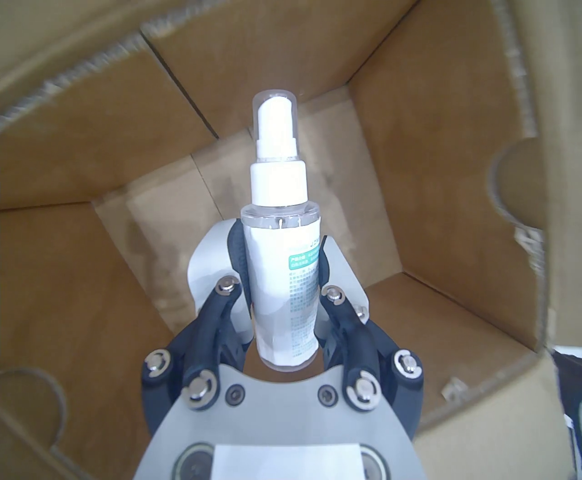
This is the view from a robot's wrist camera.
Q1. Which has more distance from the camera: the spray bottle seen at (x=277, y=205) or the box seen at (x=114, y=272)?
A1. box

Q2. Which has more distance from the camera: the spot at (x=362, y=237) or the spot at (x=446, y=173)?
A2. spot at (x=362, y=237)

Q3. Which has more distance from the camera: the spot at (x=488, y=226) or the spot at (x=406, y=404)?
A3. spot at (x=488, y=226)

Q4. Which has more distance from the camera: the spot at (x=323, y=271) or the spot at (x=242, y=195)?
A4. spot at (x=242, y=195)

